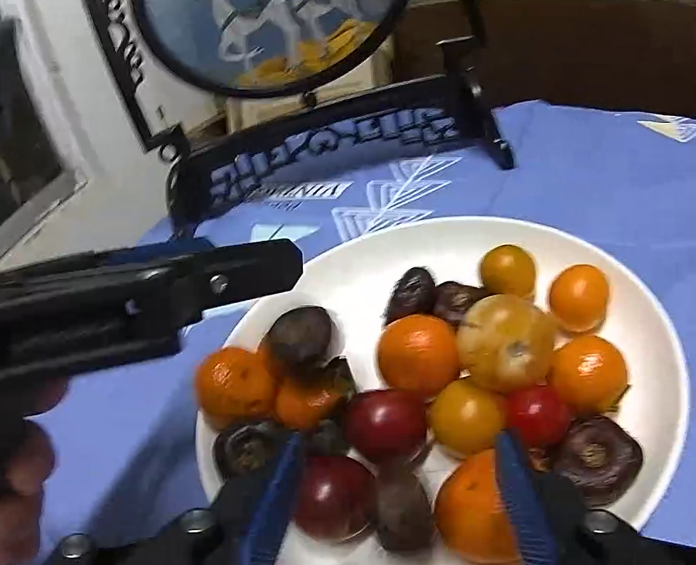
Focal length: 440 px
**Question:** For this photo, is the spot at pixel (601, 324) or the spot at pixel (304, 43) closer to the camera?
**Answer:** the spot at pixel (601, 324)

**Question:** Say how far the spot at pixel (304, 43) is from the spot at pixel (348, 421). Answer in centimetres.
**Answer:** 40.0 centimeters

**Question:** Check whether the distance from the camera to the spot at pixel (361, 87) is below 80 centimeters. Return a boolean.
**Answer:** false

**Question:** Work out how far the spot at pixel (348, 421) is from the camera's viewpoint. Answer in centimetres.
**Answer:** 19.2 centimeters

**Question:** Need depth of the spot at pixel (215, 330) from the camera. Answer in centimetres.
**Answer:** 34.6 centimeters

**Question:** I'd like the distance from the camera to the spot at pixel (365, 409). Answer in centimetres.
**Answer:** 19.1 centimeters

